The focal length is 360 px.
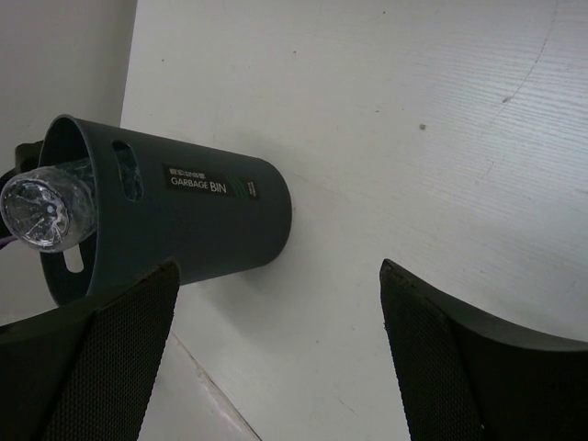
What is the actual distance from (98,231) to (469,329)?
25.2cm

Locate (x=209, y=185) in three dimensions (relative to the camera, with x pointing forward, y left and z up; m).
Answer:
(0.338, 0.080, 0.038)

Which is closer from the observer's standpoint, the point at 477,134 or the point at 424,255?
the point at 477,134

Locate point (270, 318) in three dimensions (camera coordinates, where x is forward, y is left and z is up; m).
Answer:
(0.510, 0.034, -0.131)

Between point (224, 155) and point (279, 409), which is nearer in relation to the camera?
point (224, 155)

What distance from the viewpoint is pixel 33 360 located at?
67 mm

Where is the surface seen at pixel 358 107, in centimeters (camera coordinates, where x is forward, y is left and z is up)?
(40.2, -7.2, 13.3)

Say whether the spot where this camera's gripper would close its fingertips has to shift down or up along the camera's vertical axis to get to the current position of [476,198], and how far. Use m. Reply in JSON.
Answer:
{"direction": "up", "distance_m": 0.041}

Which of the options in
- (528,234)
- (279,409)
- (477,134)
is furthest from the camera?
(279,409)

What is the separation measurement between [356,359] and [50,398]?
38.4cm

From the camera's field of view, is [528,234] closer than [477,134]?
Yes

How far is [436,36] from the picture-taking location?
342 millimetres

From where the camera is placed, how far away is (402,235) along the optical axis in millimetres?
373

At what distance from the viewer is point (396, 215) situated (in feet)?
1.235

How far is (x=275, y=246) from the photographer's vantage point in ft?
1.496

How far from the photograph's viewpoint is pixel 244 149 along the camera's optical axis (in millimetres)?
533

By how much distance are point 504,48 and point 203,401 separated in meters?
0.657

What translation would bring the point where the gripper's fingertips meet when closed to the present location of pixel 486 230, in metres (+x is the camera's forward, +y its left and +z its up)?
(0.170, -0.178, 0.013)

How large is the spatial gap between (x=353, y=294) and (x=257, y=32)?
0.385m

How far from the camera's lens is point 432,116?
348 mm

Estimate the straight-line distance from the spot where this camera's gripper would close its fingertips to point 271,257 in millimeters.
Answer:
325

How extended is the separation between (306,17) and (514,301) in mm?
396

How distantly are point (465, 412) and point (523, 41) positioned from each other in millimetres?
331

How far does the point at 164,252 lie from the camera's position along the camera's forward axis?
11.74 inches

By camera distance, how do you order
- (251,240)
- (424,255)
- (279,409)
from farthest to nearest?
(279,409), (251,240), (424,255)

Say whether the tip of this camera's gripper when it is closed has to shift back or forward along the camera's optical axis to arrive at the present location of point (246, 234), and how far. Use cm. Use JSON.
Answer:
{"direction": "forward", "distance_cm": 23.4}

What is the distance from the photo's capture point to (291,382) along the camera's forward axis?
0.487 m
